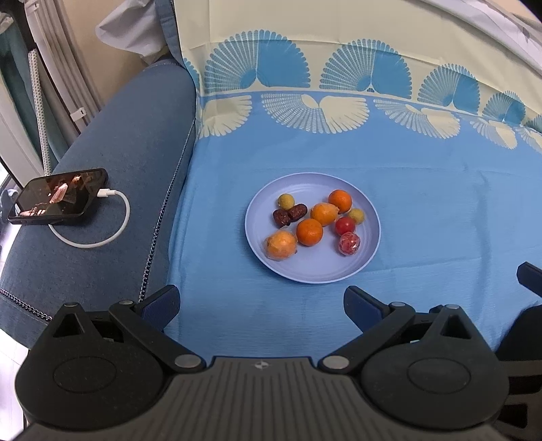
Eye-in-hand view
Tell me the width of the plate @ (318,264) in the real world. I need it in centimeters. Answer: 19.9 centimeters
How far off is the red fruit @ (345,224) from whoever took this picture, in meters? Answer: 0.343 meters
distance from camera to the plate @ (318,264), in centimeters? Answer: 33.8 centimeters
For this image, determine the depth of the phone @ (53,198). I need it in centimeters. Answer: 22.1 centimeters
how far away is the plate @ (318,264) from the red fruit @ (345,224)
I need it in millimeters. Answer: 67 millimeters
